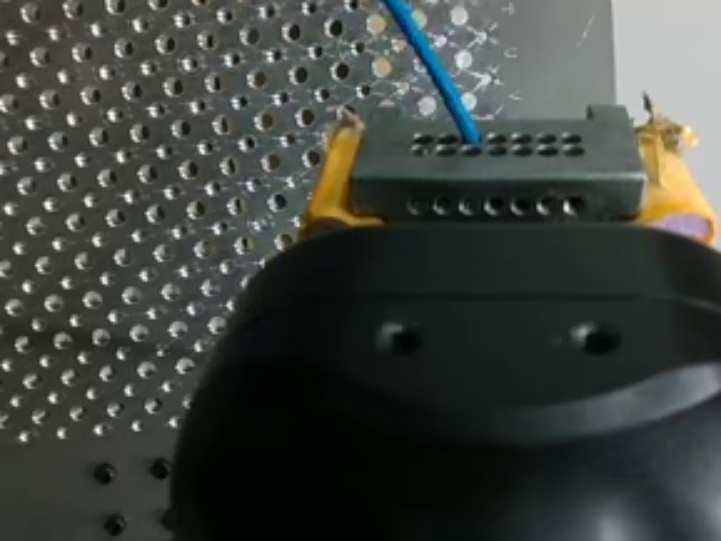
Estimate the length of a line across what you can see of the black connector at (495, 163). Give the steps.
True size ≈ 4.6 cm
Endpoints: (355, 163), (642, 163)
Size in the image = 642 - 355 = 287 px
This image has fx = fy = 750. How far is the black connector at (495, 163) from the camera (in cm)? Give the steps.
Depth = focal length * true size / size in the image = 750 * 4.6 / 287 = 12.0 cm
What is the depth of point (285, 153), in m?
0.37
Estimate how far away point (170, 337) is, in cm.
38.7
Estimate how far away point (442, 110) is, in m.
0.36
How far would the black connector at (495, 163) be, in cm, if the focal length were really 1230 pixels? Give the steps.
Depth = focal length * true size / size in the image = 1230 * 4.6 / 287 = 19.7 cm
